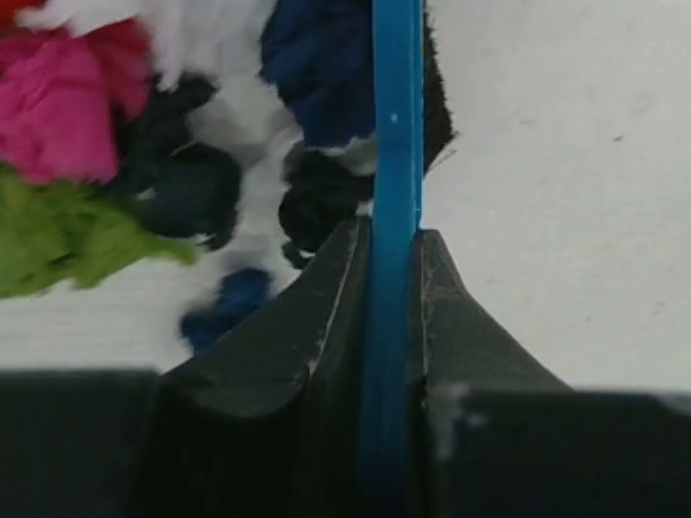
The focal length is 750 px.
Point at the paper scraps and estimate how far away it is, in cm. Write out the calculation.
Position in the image: (23, 101)
Edge pixels: (21, 28), (26, 178)
Apparent span = √((26 − 21)² + (178 − 28)²) = 150 px
Physical span ≈ 3.8 cm
Distance from the camera = focal length × physical span / apparent span = 750 × 3.8 / 150 = 19.0 cm
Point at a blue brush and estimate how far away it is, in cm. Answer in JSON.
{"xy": [397, 35], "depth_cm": 13.4}
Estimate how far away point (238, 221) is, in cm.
24.0
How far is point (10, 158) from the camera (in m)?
0.189
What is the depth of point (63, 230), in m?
0.206
